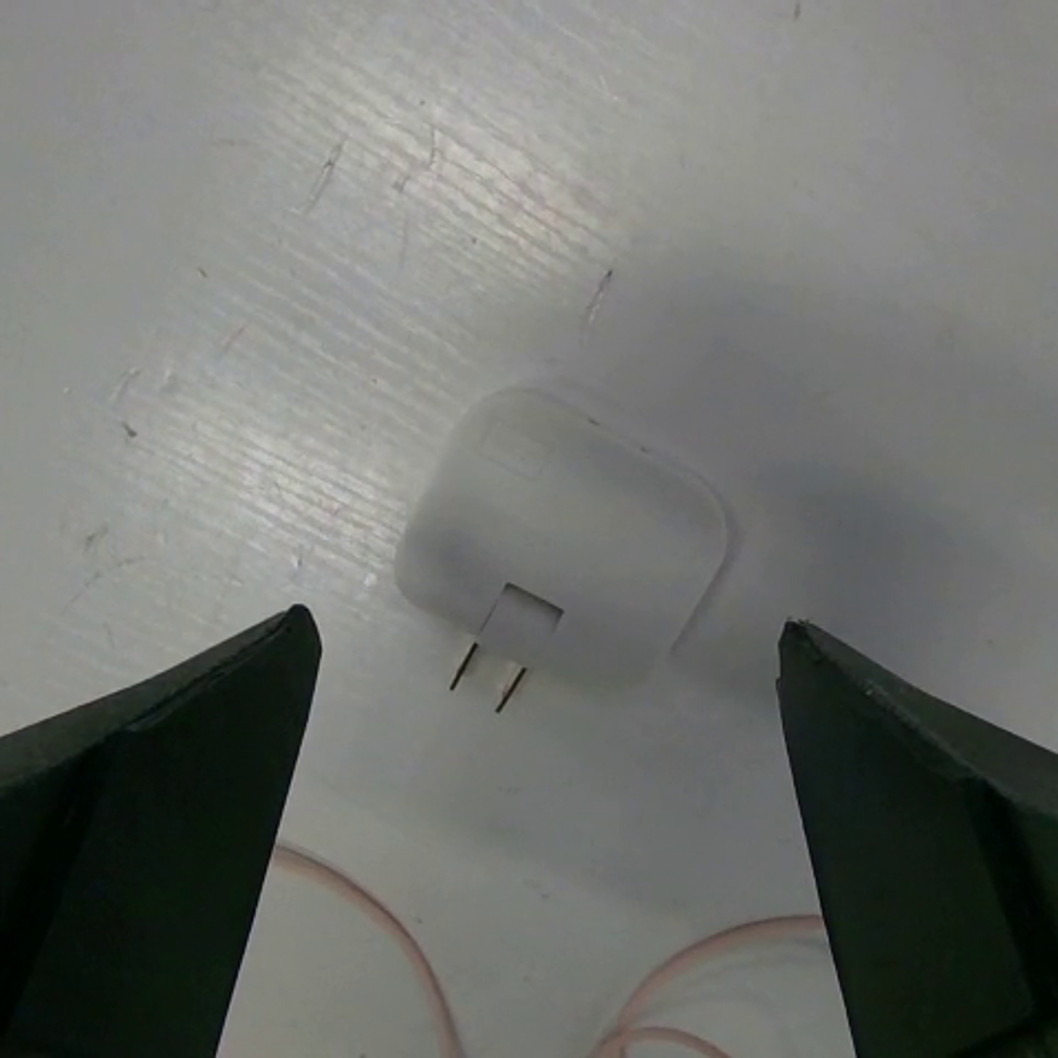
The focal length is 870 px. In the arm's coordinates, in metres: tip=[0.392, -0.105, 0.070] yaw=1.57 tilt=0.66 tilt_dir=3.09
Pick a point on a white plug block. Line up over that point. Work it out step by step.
White plug block: pixel (560, 541)
Spot straight below the gripper: (546, 572)
Gap right in the picture ≈ 0.004 m
Gap up in the picture ≈ 0.007 m
Picture right, in the arm's axes = (cos(yaw), sin(yaw)) = (cos(1.57), sin(1.57)) = (0.001, 1.000)
Picture up, in the arm's axes = (-sin(yaw), cos(yaw)) = (-1.000, 0.001)
Move = gap right * picture right + gap up * picture up = 0.004 * (0.001, 1.000) + 0.007 * (-1.000, 0.001) = (-0.007, 0.004) m
New position = tip + move = (0.392, -0.105) + (-0.007, 0.004) = (0.385, -0.101) m
Length of the move = sqrt((-0.007)^2 + 0.004^2) = 0.008 m
Lined up already (within 0.02 m)? 0.008 < 0.02, so yes
